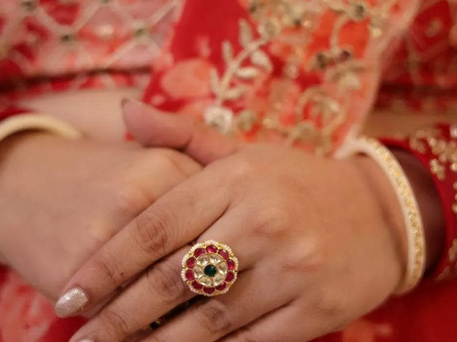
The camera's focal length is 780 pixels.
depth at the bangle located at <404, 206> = 37.2 cm.
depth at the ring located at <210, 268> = 33.3 cm.
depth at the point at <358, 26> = 40.2 cm.
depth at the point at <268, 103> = 40.4 cm.
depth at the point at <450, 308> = 39.8 cm.
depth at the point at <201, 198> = 34.3 cm.
